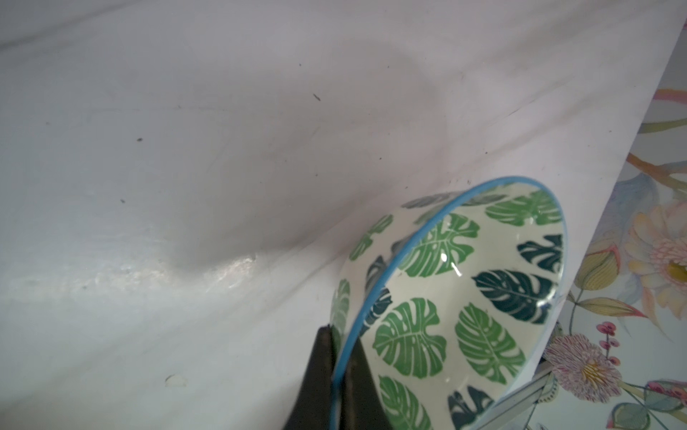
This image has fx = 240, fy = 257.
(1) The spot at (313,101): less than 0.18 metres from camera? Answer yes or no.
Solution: Yes.
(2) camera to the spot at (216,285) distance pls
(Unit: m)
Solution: 0.115 metres.
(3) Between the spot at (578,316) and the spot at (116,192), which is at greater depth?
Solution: The spot at (578,316).
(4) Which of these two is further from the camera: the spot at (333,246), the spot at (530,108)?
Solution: The spot at (530,108).
